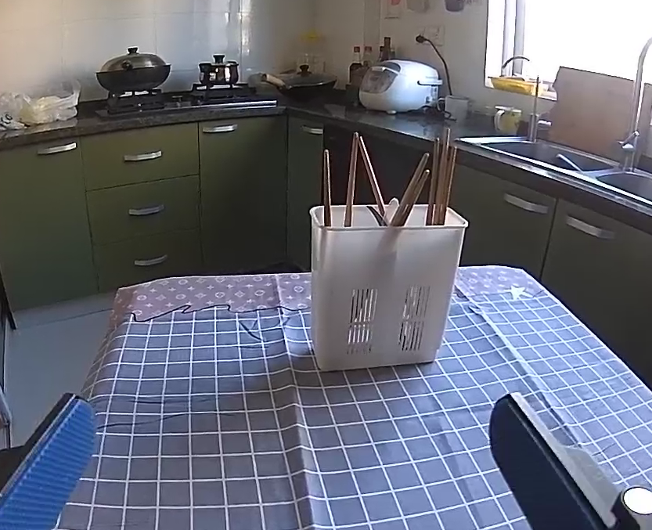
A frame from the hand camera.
### Between the white holder at x=386, y=294 and point x=604, y=164, which is at greater depth?
[A] the white holder at x=386, y=294
[B] point x=604, y=164
B

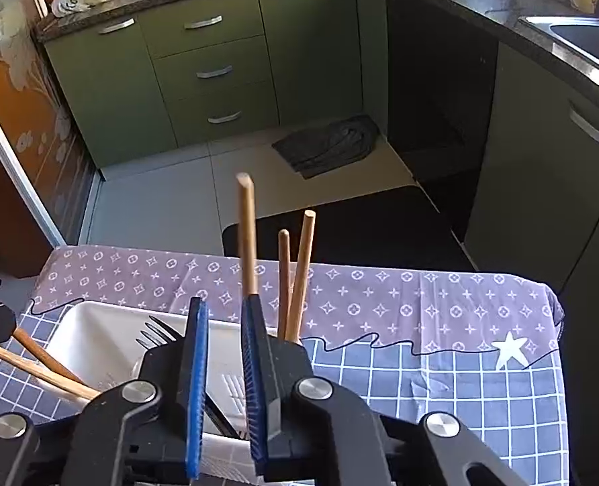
### Between the basket at x=87, y=326 and point x=443, y=114, which is at greater depth?
[A] the basket at x=87, y=326
[B] point x=443, y=114
B

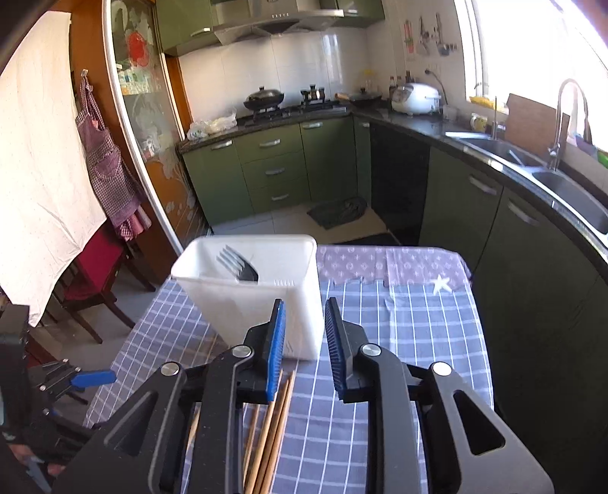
### Between the holder at x=250, y=300 and point x=305, y=53, which is at greater depth?
[A] the holder at x=250, y=300
[B] point x=305, y=53
B

